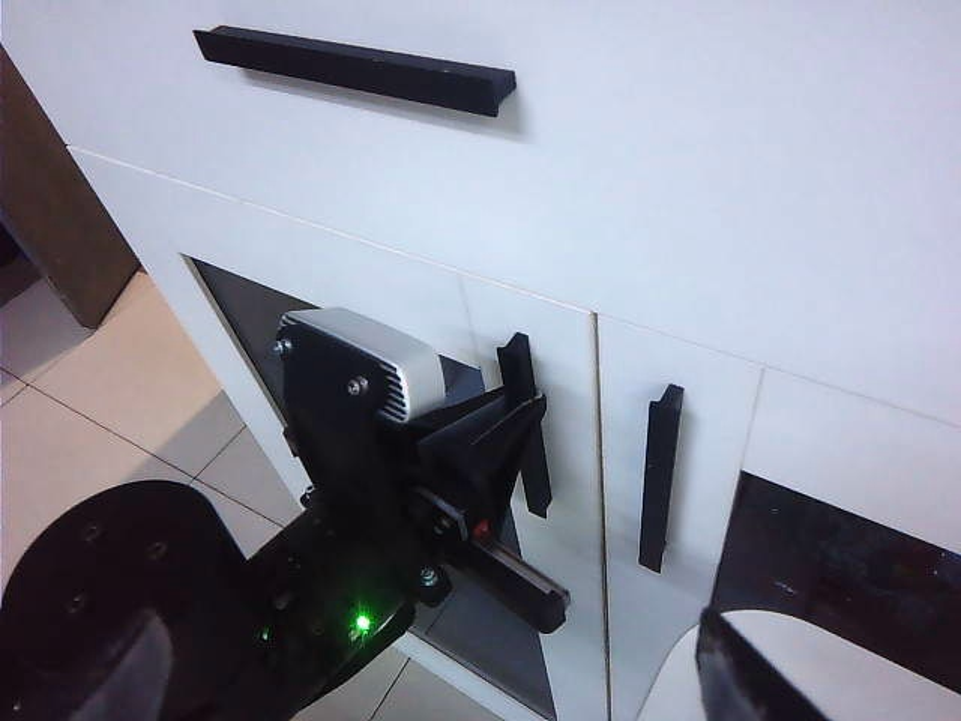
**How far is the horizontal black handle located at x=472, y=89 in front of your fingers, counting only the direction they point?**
Still 174 mm.

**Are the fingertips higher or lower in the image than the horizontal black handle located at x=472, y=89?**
In the image, the fingertips appear lower than the horizontal black handle located at x=472, y=89.

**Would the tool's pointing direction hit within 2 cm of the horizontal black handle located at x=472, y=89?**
no

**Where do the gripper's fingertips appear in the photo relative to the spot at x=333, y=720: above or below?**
The gripper's fingertips appear above the spot at x=333, y=720 in the photo.

